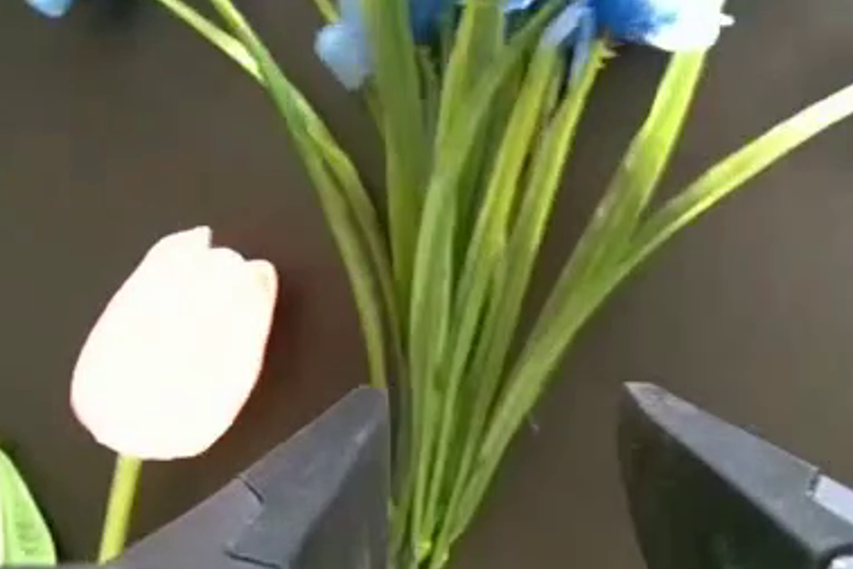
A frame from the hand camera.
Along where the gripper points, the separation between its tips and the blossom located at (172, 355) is 33 millimeters.
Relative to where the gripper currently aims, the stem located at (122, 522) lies 82 millimeters left and 50 millimeters down.
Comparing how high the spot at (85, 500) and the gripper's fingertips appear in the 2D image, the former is lower.
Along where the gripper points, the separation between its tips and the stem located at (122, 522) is 39 millimeters.
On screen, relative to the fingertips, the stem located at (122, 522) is lower.
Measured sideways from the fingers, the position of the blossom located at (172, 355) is 63 millimeters left.
